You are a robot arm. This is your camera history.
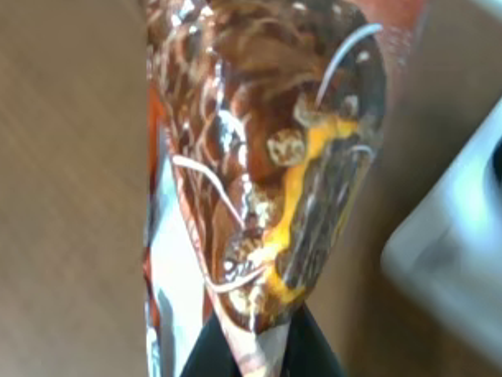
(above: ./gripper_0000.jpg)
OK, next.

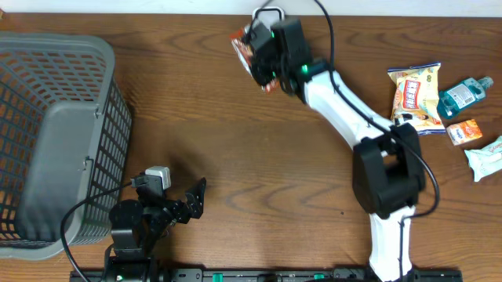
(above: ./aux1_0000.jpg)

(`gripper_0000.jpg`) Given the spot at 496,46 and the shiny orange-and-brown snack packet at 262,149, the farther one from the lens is the spot at 496,46.
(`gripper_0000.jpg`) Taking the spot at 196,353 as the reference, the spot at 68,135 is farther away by 7.2in.
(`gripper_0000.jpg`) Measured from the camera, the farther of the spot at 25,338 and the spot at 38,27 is the spot at 38,27.
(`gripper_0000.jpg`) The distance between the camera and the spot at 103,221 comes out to 9.6in.
